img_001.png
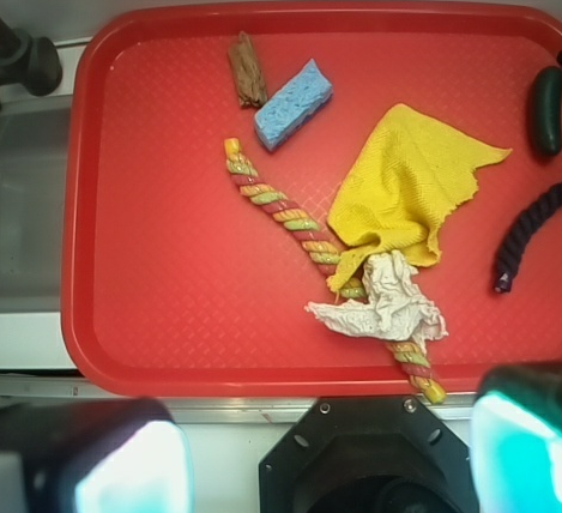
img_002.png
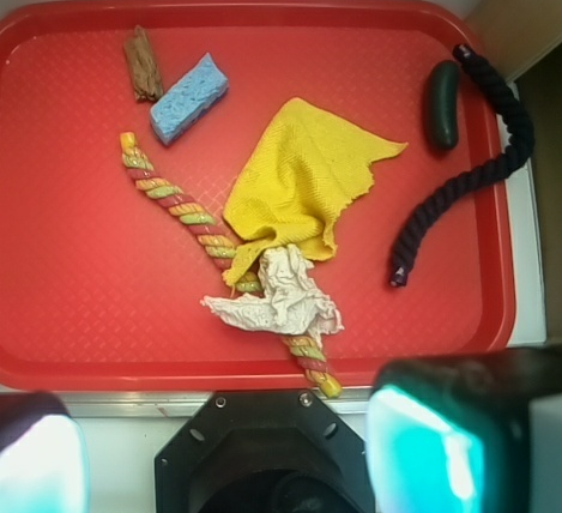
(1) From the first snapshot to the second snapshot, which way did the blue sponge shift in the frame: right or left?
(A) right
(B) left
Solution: B
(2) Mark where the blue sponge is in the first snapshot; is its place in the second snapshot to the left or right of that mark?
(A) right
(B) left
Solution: B
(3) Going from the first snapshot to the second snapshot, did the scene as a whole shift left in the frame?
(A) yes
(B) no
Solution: A
